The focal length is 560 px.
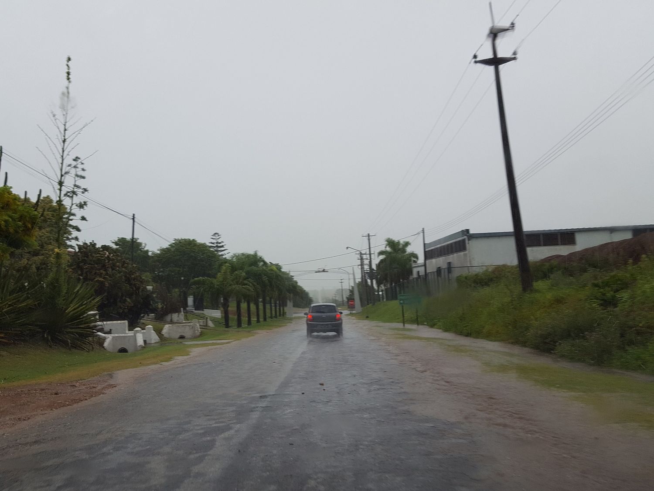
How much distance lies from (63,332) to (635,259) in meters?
21.5

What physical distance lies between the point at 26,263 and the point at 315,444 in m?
22.4

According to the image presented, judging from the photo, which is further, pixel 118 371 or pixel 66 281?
pixel 66 281

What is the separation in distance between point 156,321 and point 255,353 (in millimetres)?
27117

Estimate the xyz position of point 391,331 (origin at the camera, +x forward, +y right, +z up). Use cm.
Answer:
(3167, 367, -484)

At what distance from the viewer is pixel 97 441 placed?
21.5ft

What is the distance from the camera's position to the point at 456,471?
506cm

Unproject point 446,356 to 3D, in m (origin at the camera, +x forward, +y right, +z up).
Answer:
(15.59, 3.33, -3.10)

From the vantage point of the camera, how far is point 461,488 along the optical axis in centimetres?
463

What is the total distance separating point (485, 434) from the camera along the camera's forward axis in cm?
643

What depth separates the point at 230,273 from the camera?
4894 centimetres

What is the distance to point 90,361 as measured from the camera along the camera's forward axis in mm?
18812

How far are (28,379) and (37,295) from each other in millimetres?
6842

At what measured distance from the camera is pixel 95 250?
32.6 meters

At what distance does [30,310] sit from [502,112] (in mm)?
18805

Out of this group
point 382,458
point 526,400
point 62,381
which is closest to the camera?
point 382,458

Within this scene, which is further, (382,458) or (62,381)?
(62,381)

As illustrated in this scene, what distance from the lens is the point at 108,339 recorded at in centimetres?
2347

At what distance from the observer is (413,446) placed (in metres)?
5.96

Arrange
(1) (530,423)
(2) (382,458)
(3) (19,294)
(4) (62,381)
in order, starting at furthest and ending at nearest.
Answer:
(3) (19,294) → (4) (62,381) → (1) (530,423) → (2) (382,458)

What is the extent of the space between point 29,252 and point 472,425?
94.1 feet

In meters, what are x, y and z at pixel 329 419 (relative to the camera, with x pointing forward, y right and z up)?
(7.50, 0.04, -2.33)

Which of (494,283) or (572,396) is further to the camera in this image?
(494,283)
